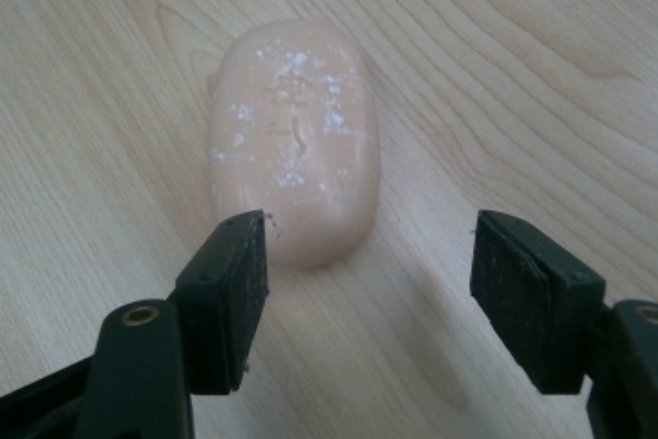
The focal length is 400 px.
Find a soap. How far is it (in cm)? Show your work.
Pixel: (295, 143)
Edge pixels: (211, 143), (379, 143)
Apparent span = 379 - 211 = 168 px
True span ≈ 5.5 cm
Distance from the camera = focal length * true span / apparent span = 400 * 5.5 / 168 = 13.1 cm
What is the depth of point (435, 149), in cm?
14.9
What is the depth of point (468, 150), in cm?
14.8
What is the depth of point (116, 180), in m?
0.154
